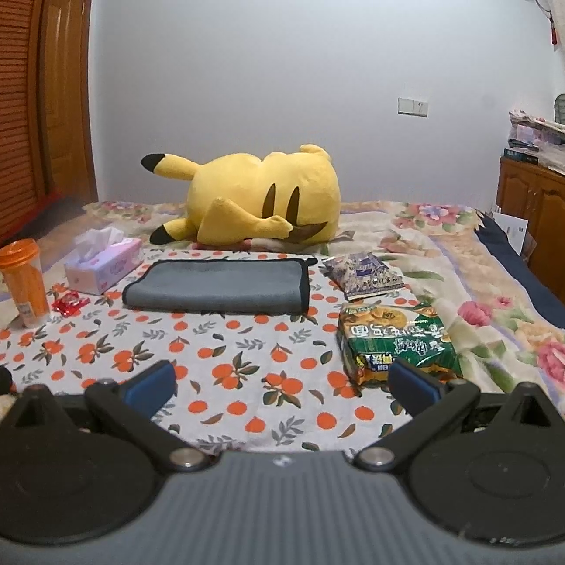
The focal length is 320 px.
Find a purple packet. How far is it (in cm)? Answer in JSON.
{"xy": [363, 271], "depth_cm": 55.0}
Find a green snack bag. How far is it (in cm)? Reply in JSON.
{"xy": [395, 343], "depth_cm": 35.7}
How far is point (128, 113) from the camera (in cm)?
163.3
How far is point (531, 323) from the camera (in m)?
0.47
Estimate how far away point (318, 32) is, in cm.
134.3
